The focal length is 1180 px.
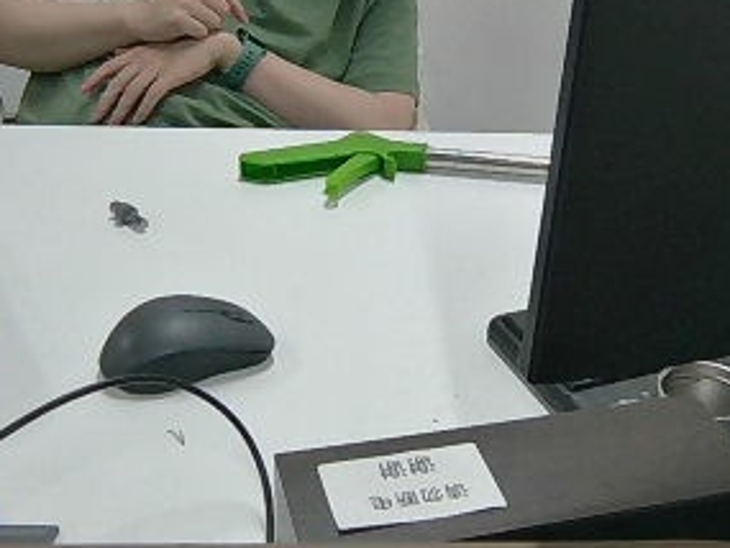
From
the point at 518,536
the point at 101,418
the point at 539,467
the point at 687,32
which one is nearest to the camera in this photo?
the point at 687,32

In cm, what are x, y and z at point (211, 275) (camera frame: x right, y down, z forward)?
(-11.2, 0.1, 87.5)

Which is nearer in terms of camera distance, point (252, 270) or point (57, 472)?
point (57, 472)

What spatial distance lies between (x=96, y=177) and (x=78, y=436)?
0.364 metres

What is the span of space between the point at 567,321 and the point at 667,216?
0.061 m

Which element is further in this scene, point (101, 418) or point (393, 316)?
point (393, 316)

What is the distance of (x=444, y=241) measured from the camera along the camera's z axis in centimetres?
92.4

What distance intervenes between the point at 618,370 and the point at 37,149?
0.701m

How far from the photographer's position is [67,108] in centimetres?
143.0

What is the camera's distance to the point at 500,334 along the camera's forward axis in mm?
788

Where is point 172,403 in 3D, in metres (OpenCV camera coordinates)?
(-0.117, 0.079, 0.736)

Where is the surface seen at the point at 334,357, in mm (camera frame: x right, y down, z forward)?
(-20, 54, 782)

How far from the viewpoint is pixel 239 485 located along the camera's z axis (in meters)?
0.672

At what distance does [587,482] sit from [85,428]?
311 mm

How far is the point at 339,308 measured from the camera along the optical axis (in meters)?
0.837

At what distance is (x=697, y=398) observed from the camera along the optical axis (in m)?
0.657

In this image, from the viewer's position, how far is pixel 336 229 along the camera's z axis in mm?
944

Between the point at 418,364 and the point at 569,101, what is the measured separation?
0.356m

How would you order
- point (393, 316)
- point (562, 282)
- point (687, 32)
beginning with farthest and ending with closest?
point (393, 316) > point (562, 282) > point (687, 32)

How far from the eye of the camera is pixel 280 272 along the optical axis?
2.888ft

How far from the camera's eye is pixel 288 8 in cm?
146.3

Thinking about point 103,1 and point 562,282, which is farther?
point 103,1

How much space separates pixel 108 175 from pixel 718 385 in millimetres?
575
